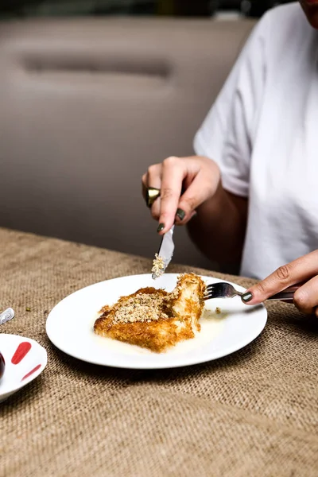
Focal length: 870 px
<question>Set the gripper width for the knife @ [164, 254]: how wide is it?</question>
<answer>1.6 cm</answer>
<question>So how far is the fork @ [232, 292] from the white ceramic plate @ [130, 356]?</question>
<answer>14.9 cm</answer>
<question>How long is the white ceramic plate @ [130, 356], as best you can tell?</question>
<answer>21.0 cm</answer>
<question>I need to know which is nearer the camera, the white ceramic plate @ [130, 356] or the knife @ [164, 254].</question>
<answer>The white ceramic plate</answer>
